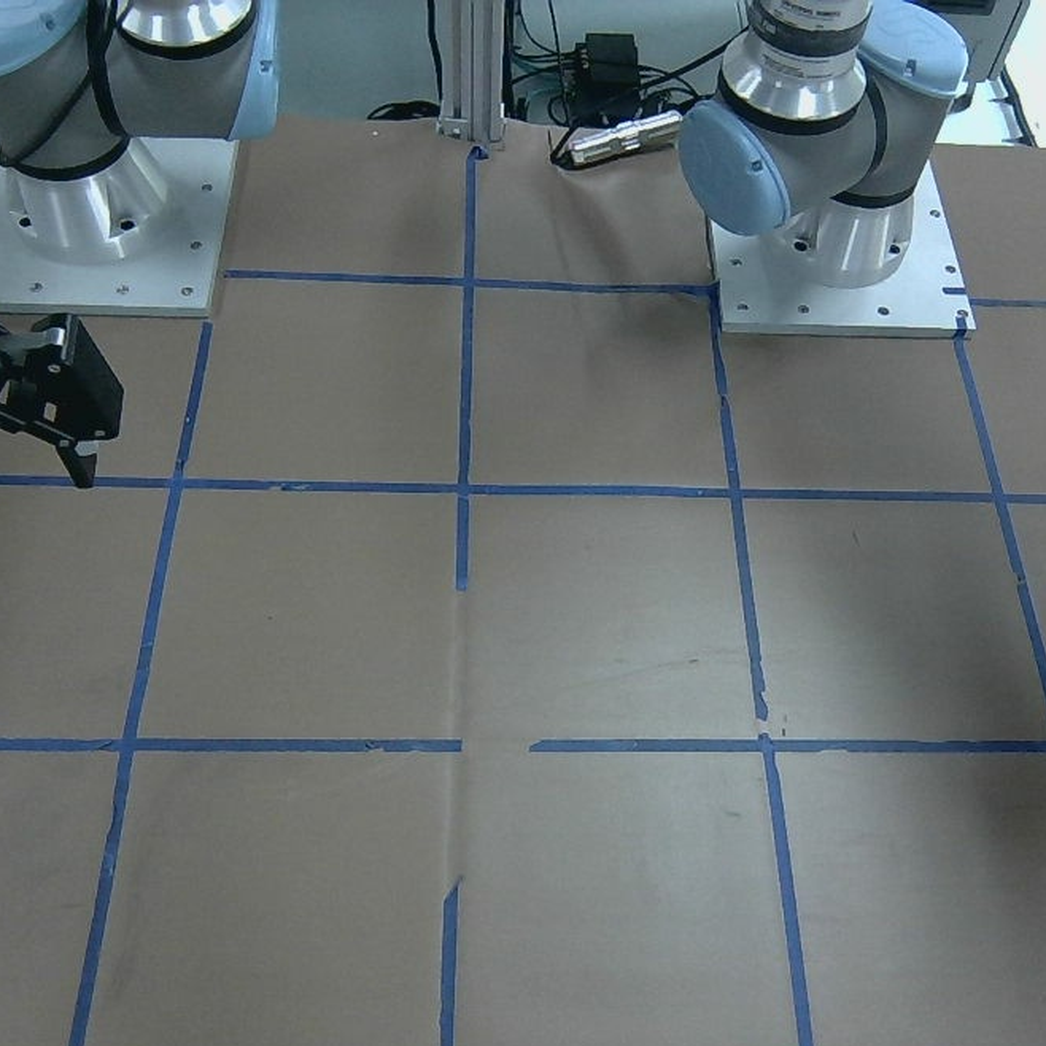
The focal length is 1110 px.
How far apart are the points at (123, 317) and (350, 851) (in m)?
0.566
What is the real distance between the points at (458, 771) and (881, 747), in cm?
33.0
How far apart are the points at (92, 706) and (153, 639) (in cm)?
6.9
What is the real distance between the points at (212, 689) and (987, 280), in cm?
85.3
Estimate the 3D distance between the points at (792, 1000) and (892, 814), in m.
0.161
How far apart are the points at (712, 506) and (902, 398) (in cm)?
22.6
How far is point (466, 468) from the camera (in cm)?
98.2
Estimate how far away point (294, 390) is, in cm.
102.1
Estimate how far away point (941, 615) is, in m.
0.935
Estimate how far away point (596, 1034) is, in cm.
75.5
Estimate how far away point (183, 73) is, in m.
0.902
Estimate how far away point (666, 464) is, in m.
0.990
